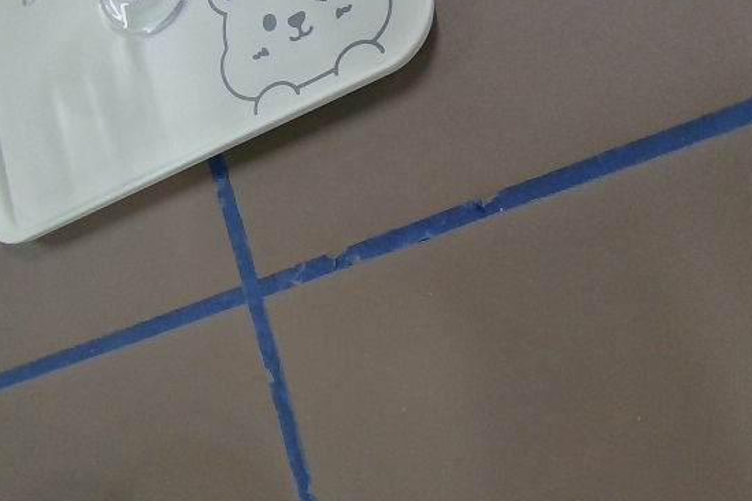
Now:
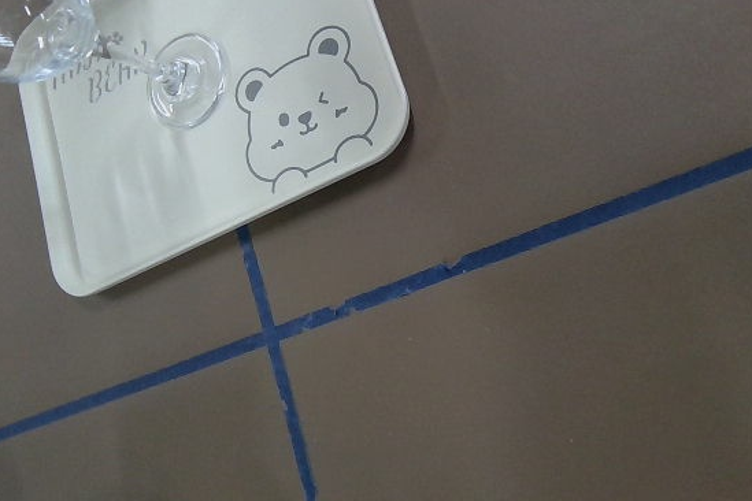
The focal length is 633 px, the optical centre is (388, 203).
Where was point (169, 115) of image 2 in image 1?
[122, 19]
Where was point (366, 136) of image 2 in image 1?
[376, 41]
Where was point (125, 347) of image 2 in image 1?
[69, 305]
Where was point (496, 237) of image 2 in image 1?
[544, 167]
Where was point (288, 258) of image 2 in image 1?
[274, 195]
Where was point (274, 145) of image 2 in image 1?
[257, 55]
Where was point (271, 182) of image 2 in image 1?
[253, 101]
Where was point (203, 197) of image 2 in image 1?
[166, 121]
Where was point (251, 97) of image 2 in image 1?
out of view
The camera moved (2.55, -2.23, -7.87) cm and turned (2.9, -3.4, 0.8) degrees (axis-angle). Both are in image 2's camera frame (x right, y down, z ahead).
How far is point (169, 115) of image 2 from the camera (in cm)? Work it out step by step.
In image 1: (122, 19)
Lens distortion: small
Corrected for the turn = (122, 19) rotated by (-2.9, 3.4, -0.8) degrees = (166, 60)
Shift in y = 60 - 115 = -55 px
Pixels from centre = 60 - 203 = -143 px
Depth = (focal length · move down - pixels from centre · move ahead) / shift = (633 · (-2.23) - (-143) · (-7.87)) / (-55) = (-1411.59 - 1125.41) / (-55) = -2537 / (-55) = 46.1 cm
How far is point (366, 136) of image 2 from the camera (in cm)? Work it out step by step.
In image 1: (376, 41)
Lens distortion: small
Corrected for the turn = (376, 41) rotated by (-2.9, 3.4, -0.8) degrees = (411, 75)
Shift in y = 75 - 136 = -61 px
Pixels from centre = 75 - 203 = -128 px
Depth = (focal length · move down - pixels from centre · move ahead) / shift = (633 · (-2.23) - (-128) · (-7.87)) / (-61) = (-1411.59 - 1007.36) / (-61) = -2418.95 / (-61) = 39.7 cm
